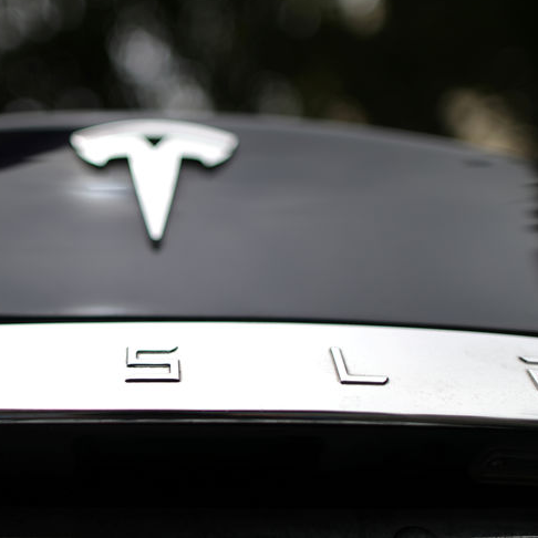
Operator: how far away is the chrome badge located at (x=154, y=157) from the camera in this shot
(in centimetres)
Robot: 67.5 cm
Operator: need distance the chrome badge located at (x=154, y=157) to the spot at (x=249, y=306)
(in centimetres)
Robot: 12.2 cm
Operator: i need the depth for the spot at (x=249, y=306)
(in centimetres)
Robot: 59.2 cm
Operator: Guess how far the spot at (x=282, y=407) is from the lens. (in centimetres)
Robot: 53.4 cm
